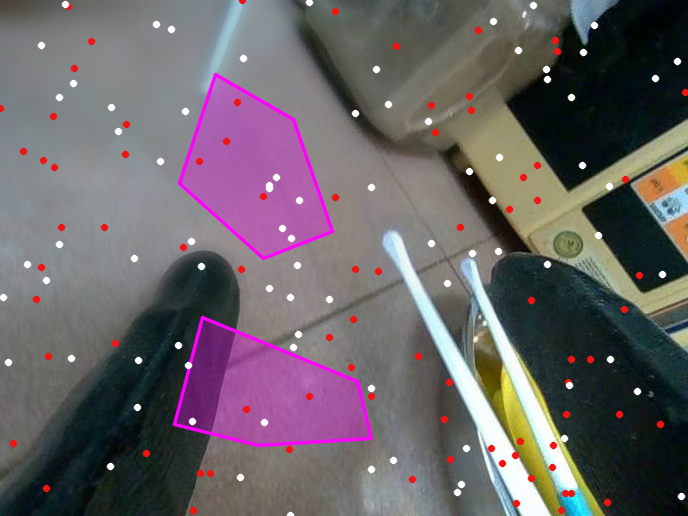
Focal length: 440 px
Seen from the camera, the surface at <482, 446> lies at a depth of 13.7cm.
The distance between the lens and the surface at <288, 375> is 13.2cm.
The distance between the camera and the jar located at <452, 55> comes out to 22.4cm.
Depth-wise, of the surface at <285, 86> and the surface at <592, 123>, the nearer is the surface at <285, 86>.
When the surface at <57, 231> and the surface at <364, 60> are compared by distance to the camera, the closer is the surface at <57, 231>.
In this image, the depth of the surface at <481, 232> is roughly 31.9cm.
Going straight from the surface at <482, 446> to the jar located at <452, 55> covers 18.5cm.
